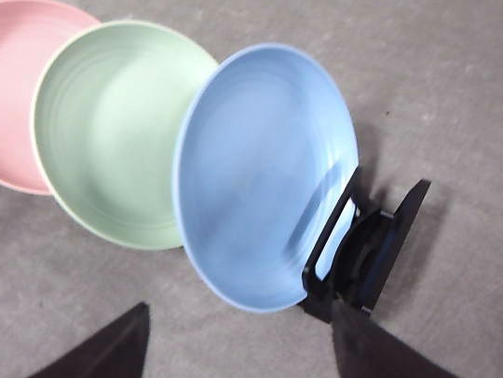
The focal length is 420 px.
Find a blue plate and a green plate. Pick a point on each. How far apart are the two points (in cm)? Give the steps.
Blue plate: at (265, 163), depth: about 34.5 cm
Green plate: at (115, 91), depth: about 37.9 cm
Gap in the image plane: about 14.9 cm
Depth gap = 37.9 - 34.5 = 3.4 cm
Distance = sqrt(gap in the image plane^2 + depth gap^2) = sqrt(14.9^2 + 3.4^2) = 15.3 cm
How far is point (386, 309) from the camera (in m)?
0.36
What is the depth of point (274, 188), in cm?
35.5
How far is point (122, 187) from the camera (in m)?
0.38
